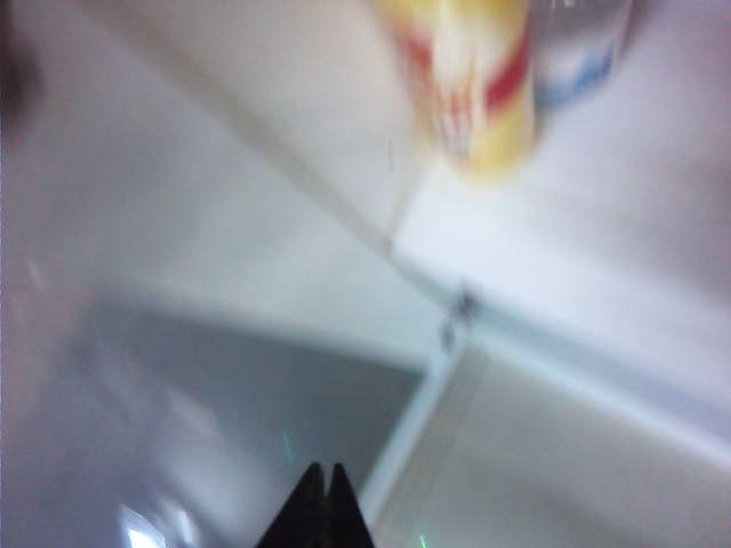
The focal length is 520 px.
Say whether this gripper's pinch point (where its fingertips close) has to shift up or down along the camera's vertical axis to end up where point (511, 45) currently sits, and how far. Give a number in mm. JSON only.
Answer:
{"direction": "up", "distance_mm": 136}

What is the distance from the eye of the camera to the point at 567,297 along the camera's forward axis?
0.998 ft

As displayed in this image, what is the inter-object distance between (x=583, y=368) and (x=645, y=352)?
0.07m

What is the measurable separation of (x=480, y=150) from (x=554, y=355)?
0.503 ft

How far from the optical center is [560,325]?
30.3 cm

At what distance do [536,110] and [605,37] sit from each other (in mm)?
55

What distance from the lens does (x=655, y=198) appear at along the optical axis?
301 millimetres

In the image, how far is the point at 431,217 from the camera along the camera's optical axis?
342 mm

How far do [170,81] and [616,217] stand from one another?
9.75 inches

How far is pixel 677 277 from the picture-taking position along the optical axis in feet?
0.94

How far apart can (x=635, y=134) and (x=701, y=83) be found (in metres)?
0.05

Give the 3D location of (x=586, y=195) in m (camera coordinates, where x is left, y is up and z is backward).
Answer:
(-0.129, 0.046, -0.314)

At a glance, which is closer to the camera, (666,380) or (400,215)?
(666,380)

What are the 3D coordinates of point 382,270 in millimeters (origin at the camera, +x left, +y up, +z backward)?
(-7, 2, -351)

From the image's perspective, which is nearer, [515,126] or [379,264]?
[515,126]

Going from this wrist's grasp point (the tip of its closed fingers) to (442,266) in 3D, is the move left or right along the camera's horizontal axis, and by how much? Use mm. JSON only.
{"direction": "right", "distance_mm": 54}

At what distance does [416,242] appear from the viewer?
1.120 feet

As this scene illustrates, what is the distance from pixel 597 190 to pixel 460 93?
12.0 centimetres

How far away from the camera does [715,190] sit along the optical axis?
11.48 inches

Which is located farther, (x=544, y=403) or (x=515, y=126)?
(x=544, y=403)

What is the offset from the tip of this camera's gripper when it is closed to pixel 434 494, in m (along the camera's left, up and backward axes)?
(-0.052, -0.117, -0.265)

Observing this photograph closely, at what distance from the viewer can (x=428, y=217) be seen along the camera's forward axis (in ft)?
1.12

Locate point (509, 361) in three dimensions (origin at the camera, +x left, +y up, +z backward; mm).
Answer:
(-98, -63, -369)

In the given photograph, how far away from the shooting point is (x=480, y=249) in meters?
0.33

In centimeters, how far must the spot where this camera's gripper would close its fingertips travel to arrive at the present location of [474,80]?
19.8
